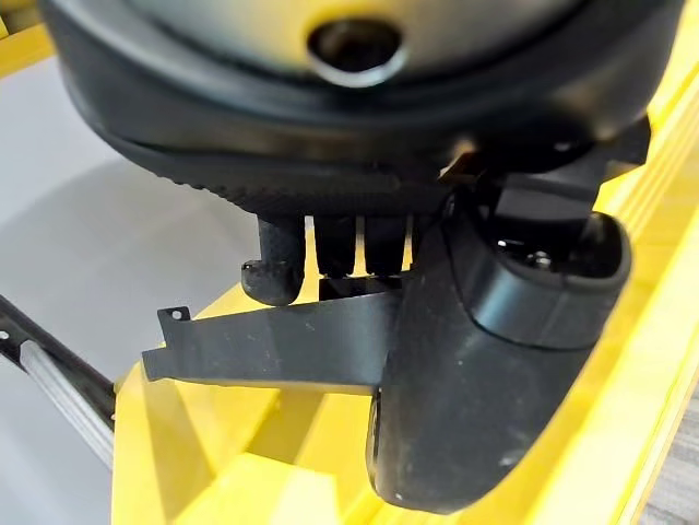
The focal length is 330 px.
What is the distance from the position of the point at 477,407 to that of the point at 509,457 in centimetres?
1.6

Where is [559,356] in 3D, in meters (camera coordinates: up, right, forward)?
(-0.015, 0.036, 0.061)

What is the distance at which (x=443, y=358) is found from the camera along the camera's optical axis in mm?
67

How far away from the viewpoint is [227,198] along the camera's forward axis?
82 millimetres

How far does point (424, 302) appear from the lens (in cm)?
7.3

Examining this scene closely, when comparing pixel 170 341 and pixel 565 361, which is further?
pixel 170 341

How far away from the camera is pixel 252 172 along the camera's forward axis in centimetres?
6.3

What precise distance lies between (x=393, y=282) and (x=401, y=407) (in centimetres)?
4.7

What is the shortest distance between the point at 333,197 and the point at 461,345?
0.042 metres

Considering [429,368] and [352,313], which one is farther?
[352,313]

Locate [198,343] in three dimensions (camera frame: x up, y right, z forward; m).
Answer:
(-0.029, -0.070, 0.141)

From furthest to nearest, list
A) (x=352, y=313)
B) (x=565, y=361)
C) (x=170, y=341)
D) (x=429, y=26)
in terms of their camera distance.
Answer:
(x=170, y=341), (x=352, y=313), (x=565, y=361), (x=429, y=26)

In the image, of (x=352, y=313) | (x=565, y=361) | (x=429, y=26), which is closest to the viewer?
(x=429, y=26)

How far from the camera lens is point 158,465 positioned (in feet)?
0.635

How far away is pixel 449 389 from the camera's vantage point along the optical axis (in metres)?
0.068

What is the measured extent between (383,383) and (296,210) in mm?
53

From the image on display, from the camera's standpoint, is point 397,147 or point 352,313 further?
point 352,313

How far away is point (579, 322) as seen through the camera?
0.058 metres

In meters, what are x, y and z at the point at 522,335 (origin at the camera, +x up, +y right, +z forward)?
(-0.011, 0.028, 0.059)

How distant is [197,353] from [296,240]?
2.78 inches

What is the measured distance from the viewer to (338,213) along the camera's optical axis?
0.091m

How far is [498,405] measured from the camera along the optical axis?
6.7cm

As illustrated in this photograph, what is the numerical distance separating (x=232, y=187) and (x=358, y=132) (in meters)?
0.033
